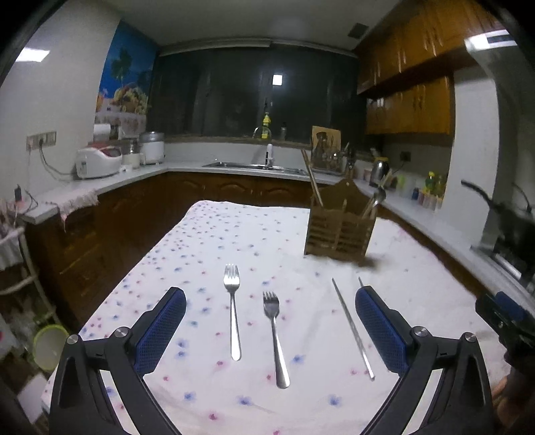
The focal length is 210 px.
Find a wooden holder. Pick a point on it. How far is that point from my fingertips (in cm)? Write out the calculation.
Where the fingertips would meet: pixel (270, 282), depth ≈ 13.1 cm
Wooden holder: pixel (337, 233), depth ≈ 44.0 cm
Ahead = object depth - fingertip depth = 44.0 - 13.1 = 30.9 cm
Right of the fingertips ≈ 14.7 cm
Down from the fingertips ≈ -2.5 cm
Total distance = sqrt(ahead^2 + right^2 + down^2) = sqrt(30.9^2 + 14.7^2 + (-2.5)^2) = 34.3 cm
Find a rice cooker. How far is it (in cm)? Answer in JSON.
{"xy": [151, 141], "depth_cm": 146.3}
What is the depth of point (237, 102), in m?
1.836
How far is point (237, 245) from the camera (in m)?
0.482
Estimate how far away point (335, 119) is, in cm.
184.6
